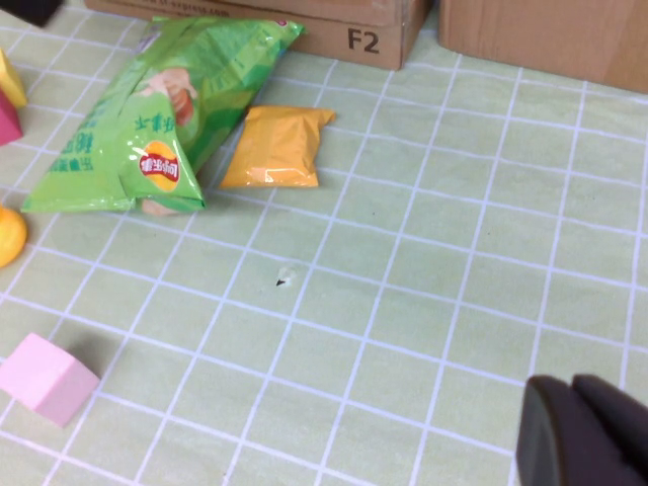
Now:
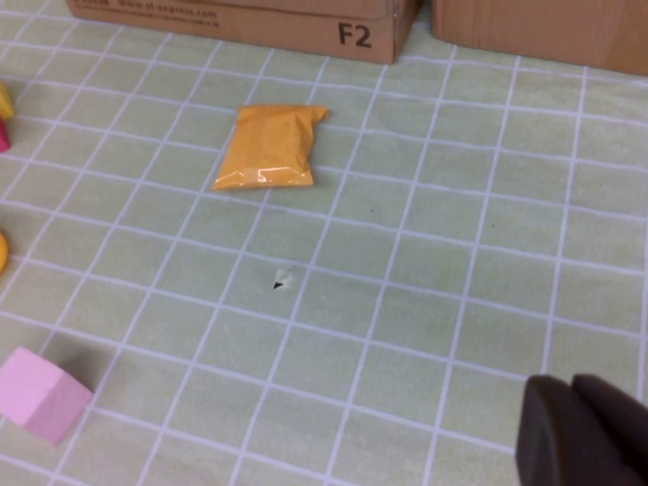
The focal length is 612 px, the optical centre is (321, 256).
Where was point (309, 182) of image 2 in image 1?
[314, 184]
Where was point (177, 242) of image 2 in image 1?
[184, 236]
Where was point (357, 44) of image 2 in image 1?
[366, 49]
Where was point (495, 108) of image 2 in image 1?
[496, 119]
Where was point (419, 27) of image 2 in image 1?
[426, 34]
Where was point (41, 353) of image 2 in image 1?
[50, 339]
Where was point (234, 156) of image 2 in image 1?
[242, 155]
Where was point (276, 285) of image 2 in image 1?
[279, 282]
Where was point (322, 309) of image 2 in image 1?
[322, 307]
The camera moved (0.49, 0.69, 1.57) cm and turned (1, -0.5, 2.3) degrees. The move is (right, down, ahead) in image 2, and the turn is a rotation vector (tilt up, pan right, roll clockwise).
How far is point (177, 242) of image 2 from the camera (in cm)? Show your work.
Match in image 1: (184, 236)
Lens distortion: small
Corrected for the turn = (184, 236) rotated by (-1, 0.5, -2.3) degrees = (189, 252)
Parallax in x = 189 - 177 = 12 px
Pixels from centre = 189 - 321 = -132 px
Depth = (focal length * move right - pixels from centre * move ahead) / parallax = (612 * 0.49 - (-132) * 1.57) / 12 = (299.88 - (-207.24)) / 12 = 507.12 / 12 = 42.3 cm
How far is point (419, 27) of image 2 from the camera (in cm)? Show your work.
Match in image 1: (426, 34)
Lens distortion: small
Corrected for the turn = (426, 34) rotated by (-1, 0.5, -2.3) degrees = (422, 42)
Parallax in y = 42 - 27 = 15 px
Pixels from centre = 42 - 256 = -214 px
Depth = (focal length * move down - pixels from centre * move ahead) / parallax = (612 * 0.69 - (-214) * 1.57) / 15 = (422.28 - (-335.98)) / 15 = 758.26 / 15 = 50.6 cm
